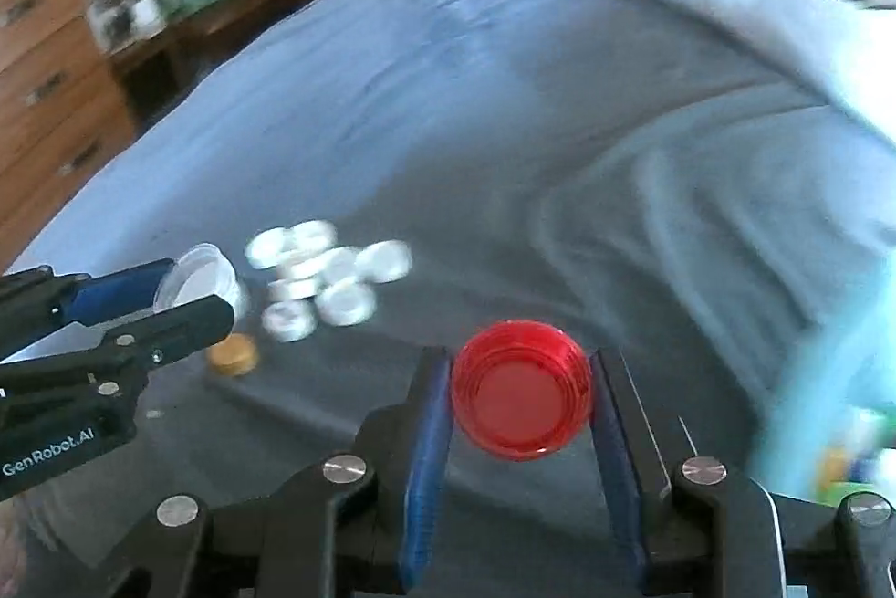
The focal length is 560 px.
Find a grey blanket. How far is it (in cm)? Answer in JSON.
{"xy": [577, 157], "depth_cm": 47.8}
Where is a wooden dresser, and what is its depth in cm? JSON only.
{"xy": [49, 116], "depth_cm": 86.5}
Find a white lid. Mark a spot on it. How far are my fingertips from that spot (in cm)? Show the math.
Where the fingertips would meet: at (515, 372), depth: about 12.9 cm
White lid: at (343, 305), depth: about 35.2 cm
Forward = object depth - fingertip depth = 35.2 - 12.9 = 22.3 cm
Right of the fingertips: about -11.0 cm
Down from the fingertips: about 2.1 cm
Distance = sqrt(forward^2 + right^2 + down^2) = sqrt(22.3^2 + (-11.0)^2 + 2.1^2) = 25.0 cm
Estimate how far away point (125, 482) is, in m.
0.256
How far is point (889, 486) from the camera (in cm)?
19.7
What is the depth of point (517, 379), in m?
0.113
